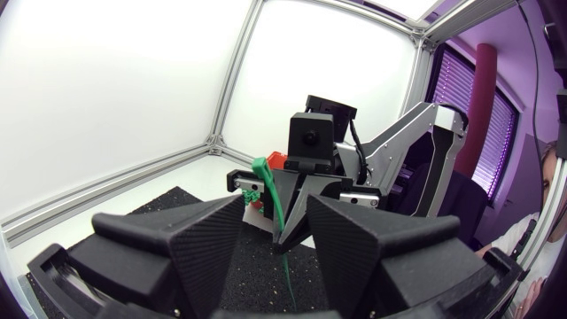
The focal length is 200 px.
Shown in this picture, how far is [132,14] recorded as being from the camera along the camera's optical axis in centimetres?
27.4

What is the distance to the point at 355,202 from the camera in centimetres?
17.5

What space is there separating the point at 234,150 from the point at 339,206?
0.81m

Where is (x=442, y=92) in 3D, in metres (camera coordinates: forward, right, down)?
(2.025, 2.351, -0.731)

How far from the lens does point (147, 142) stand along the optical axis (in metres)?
0.49

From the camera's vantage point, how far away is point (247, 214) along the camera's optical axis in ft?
1.66

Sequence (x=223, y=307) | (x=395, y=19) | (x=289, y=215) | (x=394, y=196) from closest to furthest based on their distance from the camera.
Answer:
(x=289, y=215)
(x=223, y=307)
(x=395, y=19)
(x=394, y=196)

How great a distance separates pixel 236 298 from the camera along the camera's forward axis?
247 mm

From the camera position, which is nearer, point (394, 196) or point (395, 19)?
point (395, 19)

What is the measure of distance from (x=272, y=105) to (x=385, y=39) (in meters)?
0.55

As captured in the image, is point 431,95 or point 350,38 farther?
point 431,95

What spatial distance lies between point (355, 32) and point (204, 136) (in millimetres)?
756

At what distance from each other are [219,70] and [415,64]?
2.560 feet

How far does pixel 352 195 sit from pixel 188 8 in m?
0.58

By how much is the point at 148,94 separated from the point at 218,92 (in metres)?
0.37

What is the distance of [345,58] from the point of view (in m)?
0.70

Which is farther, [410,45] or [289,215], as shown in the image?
[410,45]

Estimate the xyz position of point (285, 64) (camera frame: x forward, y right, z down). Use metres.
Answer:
(0.755, 0.042, -0.320)

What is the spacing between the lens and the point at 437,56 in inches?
72.24

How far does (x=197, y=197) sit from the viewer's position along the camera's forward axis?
0.50m

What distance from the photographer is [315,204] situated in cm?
8.2

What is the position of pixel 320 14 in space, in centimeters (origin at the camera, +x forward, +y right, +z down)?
(68.3, 18.4, -53.1)

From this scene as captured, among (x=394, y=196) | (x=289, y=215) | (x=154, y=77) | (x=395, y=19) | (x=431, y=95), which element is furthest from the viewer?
(x=431, y=95)
